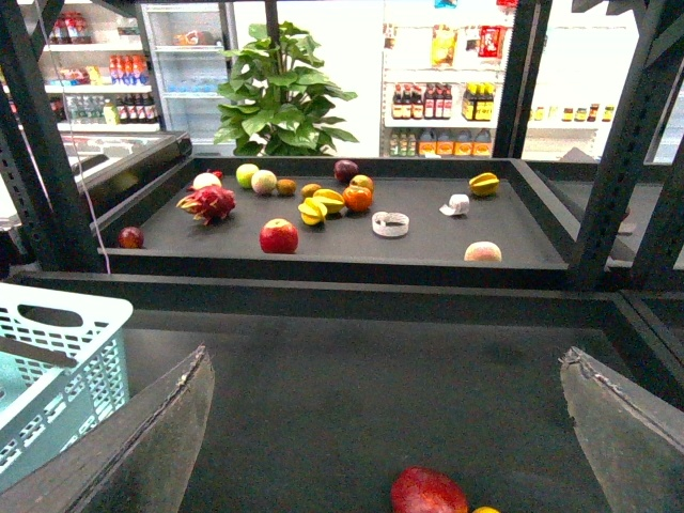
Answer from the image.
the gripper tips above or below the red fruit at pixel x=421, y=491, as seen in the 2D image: above
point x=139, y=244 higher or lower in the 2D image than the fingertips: higher
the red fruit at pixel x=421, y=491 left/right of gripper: right
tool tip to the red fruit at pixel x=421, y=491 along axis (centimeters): 20.5
